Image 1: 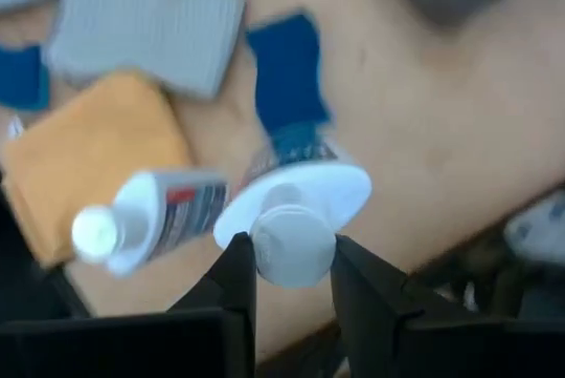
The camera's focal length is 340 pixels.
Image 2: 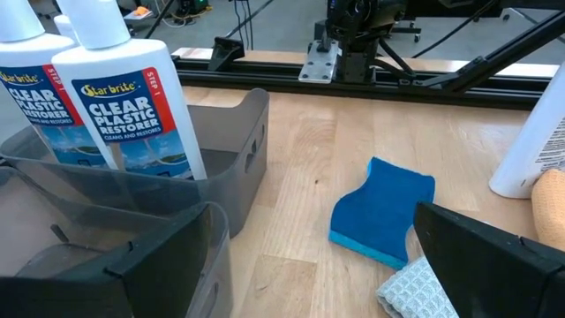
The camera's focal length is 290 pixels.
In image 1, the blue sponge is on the left.
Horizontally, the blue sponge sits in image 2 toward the right.
